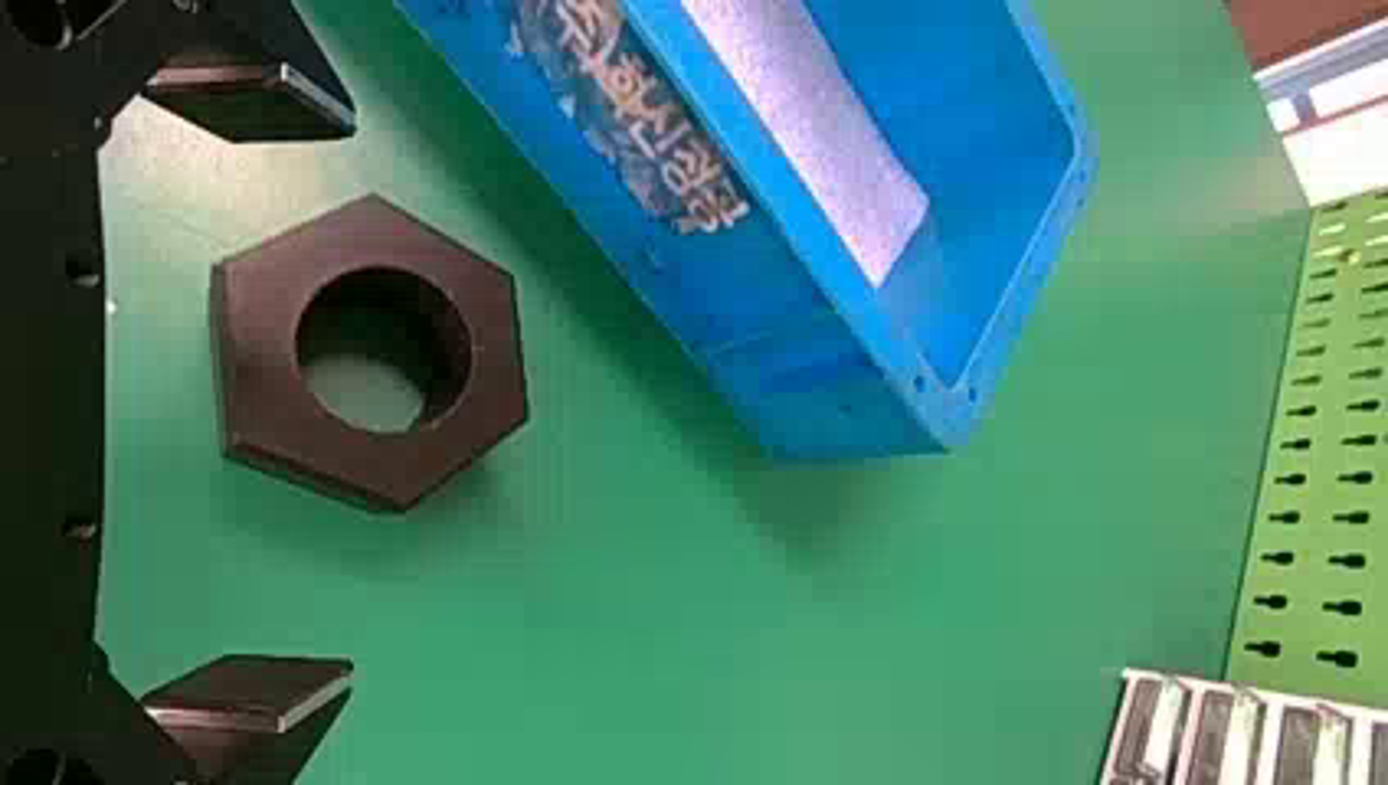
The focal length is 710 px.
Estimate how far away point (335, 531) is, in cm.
24.0
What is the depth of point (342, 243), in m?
0.21
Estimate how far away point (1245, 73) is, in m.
0.90
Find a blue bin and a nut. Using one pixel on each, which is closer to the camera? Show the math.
Blue bin: pixel (816, 155), depth ≈ 39.1 cm
Nut: pixel (365, 253), depth ≈ 20.9 cm
Depths: 20.9 < 39.1
Closer: nut
